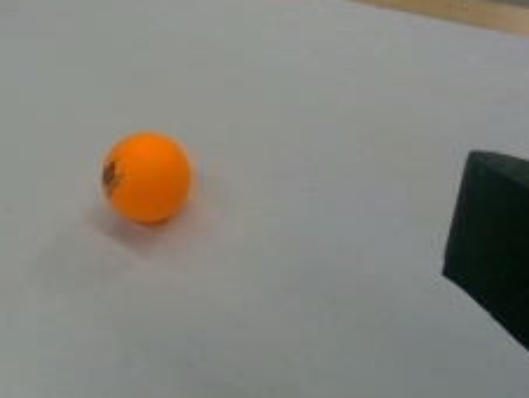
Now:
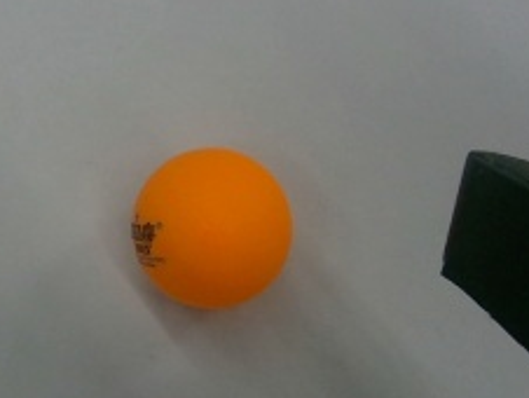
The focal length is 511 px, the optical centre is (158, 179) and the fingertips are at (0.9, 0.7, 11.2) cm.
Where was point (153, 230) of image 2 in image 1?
[114, 163]
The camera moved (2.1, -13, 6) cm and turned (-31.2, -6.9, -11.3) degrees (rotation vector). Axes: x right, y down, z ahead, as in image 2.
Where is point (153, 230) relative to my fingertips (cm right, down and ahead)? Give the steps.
In image 1: (114, 163)
Lens distortion: small
Corrected for the turn = (114, 163) rotated by (31.2, 6.9, 11.3) degrees = (211, -154)
Parallax in y = -154 - 230 = -384 px
Pixels from centre = -154 - 179 = -333 px
Depth = (focal length · move down - pixels from centre · move ahead) / parallax = (511 · (-13) - (-333) · 6) / (-384) = (-6643 - (-1998)) / (-384) = -4645 / (-384) = 12.1 cm
Right of the camera = (x - centre x) · depth / focal length = (153 - 158) · 12.1 / 511 = -0.1 cm
Down from the camera = (y - centre y) · depth / focal length = (230 - 179) · 12.1 / 511 = 1.2 cm
From the fingertips = (right, down, depth) - fingertips = (-0.1, 1.2, 12.1) - (0.9, 0.7, 11.2) = (-1.0, 0.5, 0.9) cm
If I closed now, would that point be between the fingertips? maybe
